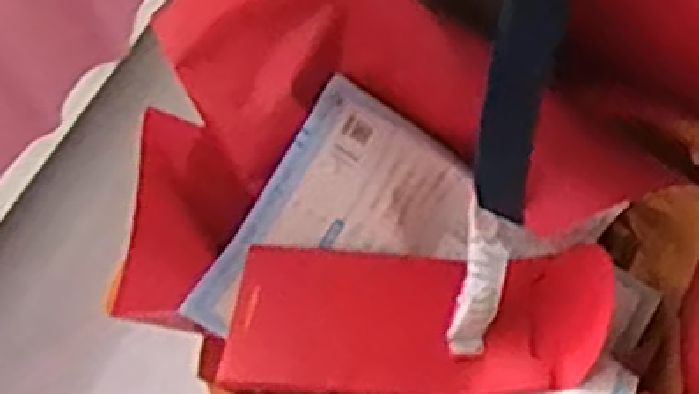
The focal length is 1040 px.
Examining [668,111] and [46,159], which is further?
[46,159]

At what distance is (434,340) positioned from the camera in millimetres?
578

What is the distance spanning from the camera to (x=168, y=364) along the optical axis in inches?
68.73

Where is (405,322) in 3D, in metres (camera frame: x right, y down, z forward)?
(0.032, 0.071, 0.589)

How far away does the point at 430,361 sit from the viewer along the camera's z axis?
1.875 ft

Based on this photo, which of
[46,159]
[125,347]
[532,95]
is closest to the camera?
[532,95]

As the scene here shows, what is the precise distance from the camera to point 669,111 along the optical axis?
1.593 feet

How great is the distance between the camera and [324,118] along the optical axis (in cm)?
61.9

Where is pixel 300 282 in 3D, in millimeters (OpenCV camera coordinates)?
(-28, 50, 625)

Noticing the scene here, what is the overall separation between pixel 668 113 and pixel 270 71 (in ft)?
0.765

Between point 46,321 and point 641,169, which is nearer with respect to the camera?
point 641,169

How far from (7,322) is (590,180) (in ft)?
5.035

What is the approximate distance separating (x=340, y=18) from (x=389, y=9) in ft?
0.104

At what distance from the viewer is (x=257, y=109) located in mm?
625

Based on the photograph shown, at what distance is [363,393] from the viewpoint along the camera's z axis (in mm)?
569

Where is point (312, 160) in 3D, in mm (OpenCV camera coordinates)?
(-21, -22, 620)

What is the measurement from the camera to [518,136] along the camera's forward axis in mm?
446

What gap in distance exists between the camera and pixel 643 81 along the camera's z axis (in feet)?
1.569

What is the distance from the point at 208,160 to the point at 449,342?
18.6 cm

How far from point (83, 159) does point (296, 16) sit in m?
1.578

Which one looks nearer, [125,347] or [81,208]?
[125,347]

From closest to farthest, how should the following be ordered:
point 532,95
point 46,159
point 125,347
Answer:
1. point 532,95
2. point 125,347
3. point 46,159
